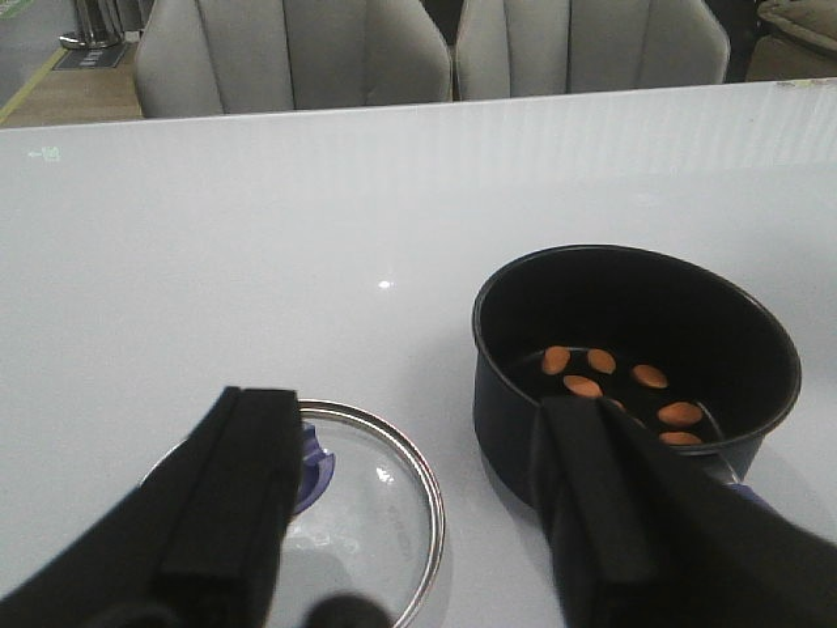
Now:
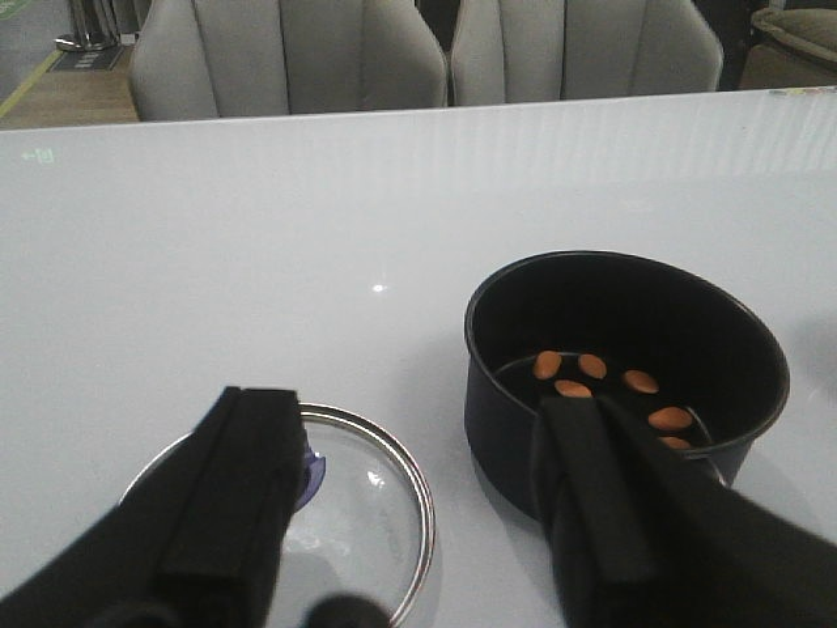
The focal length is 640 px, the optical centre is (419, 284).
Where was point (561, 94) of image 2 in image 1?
[567, 88]
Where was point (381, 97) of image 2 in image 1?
[385, 92]
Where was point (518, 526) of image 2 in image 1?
[528, 522]
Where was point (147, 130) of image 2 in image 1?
[151, 127]
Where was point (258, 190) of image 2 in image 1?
[263, 186]
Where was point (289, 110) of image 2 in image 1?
[294, 106]
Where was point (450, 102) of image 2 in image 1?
[455, 96]
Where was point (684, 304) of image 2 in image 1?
[694, 298]
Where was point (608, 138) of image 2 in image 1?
[615, 131]
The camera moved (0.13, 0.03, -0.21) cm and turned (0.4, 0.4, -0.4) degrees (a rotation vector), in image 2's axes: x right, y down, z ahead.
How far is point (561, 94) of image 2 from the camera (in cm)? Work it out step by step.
Match in image 1: (567, 88)
Lens distortion: small
Corrected for the turn = (567, 88) rotated by (-0.4, -0.4, 0.4) degrees = (563, 94)
Shift in x = 563 - 561 = 2 px, too small to triangulate
Depth by eye ~ 119.4 cm
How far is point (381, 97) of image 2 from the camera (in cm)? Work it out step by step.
Match in image 1: (385, 92)
Lens distortion: small
Corrected for the turn = (385, 92) rotated by (-0.4, -0.4, 0.4) degrees = (382, 97)
Shift in x = 382 - 381 = 1 px, too small to triangulate
Depth by eye ~ 107.3 cm
